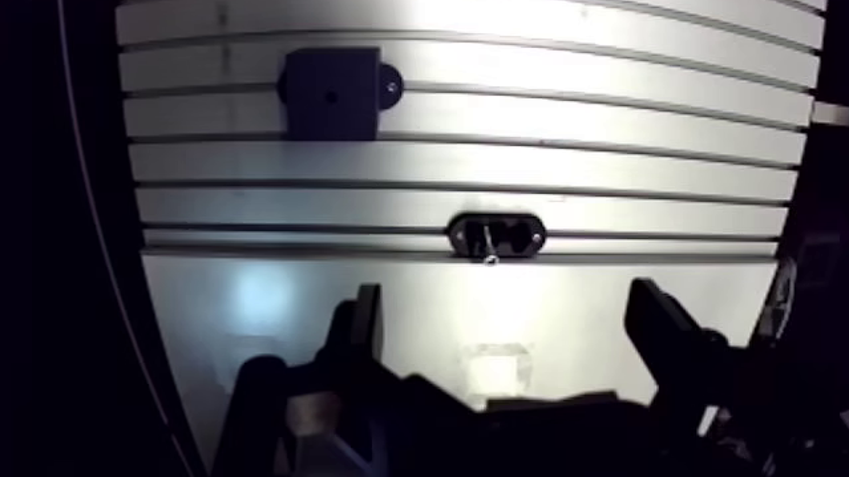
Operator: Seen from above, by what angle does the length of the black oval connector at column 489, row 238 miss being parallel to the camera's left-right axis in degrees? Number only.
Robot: 0
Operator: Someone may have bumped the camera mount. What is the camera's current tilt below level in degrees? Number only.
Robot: 66
